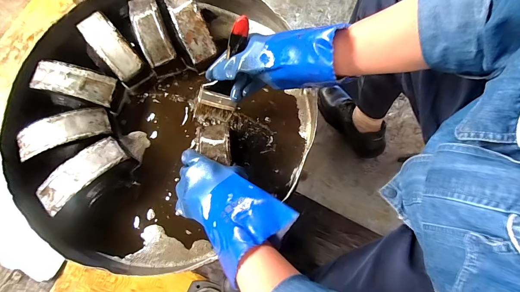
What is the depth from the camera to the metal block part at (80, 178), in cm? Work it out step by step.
Opposite edges: (41, 202), (118, 143)
Physical span across the view ≈ 17.4 cm
Apparent span = √((118 - 41)² + (202 - 143)²) = 97 px
Focal length ≈ 280 px
Distance = focal length × physical span / apparent span = 280 × 17.4 / 97 = 50.2 cm
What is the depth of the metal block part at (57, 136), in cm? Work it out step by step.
Opposite edges: (17, 145), (108, 115)
Physical span across the view ≈ 17.9 cm
Apparent span = √((108 - 17)² + (145 - 115)²) = 96 px
Distance = focal length × physical span / apparent span = 280 × 17.9 / 96 = 52.2 cm
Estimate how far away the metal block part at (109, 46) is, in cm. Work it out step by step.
Opposite edges: (87, 17), (135, 75)
Physical span across the view ≈ 15.4 cm
Apparent span = √((135 - 87)² + (75 - 17)²) = 75 px
Distance = focal length × physical span / apparent span = 280 × 15.4 / 75 = 57.5 cm
